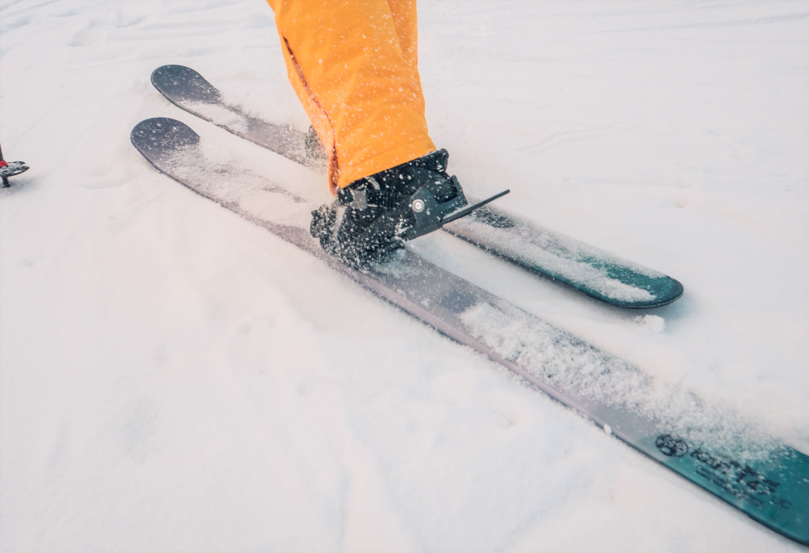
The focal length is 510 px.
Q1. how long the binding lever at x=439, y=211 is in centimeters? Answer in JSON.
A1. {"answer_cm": 18.8}

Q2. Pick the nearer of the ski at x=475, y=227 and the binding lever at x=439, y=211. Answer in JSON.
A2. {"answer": "binding lever"}

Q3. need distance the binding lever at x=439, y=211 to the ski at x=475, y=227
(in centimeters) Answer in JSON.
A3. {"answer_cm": 29.1}

